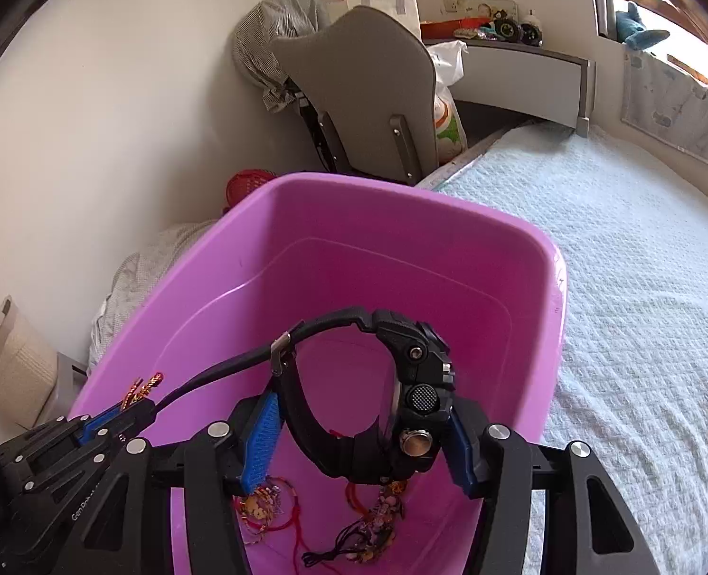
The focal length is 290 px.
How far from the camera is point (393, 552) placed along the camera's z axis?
0.181m

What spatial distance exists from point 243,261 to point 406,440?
0.214m

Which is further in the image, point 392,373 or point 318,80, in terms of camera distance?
point 318,80

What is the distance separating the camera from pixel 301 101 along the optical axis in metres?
0.832

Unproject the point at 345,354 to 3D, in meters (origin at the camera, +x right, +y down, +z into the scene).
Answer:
(-0.010, 0.077, 0.330)

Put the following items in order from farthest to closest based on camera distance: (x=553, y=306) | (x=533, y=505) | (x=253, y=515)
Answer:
(x=253, y=515) → (x=533, y=505) → (x=553, y=306)

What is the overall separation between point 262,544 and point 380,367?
24.3 centimetres

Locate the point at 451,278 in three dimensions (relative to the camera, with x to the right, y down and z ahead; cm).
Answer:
(7.7, -0.8, 22.3)

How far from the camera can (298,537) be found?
0.679ft

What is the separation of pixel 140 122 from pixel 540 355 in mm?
1136

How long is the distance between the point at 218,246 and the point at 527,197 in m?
0.498

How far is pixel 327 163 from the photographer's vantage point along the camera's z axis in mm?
1031

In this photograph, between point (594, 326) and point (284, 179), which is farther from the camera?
point (594, 326)

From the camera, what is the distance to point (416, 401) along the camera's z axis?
0.086 meters

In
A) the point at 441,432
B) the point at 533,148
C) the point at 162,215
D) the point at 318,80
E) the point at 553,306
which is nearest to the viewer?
the point at 441,432

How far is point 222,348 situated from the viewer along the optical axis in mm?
252

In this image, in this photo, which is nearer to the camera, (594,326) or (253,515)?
(253,515)

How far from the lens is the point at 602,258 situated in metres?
0.333

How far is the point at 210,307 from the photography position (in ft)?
0.759

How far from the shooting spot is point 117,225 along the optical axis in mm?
754

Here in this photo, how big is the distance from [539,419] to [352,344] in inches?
10.14

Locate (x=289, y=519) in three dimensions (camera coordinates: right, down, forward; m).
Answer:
(-0.067, 0.232, 0.221)

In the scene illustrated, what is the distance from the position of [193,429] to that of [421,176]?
28.05 inches
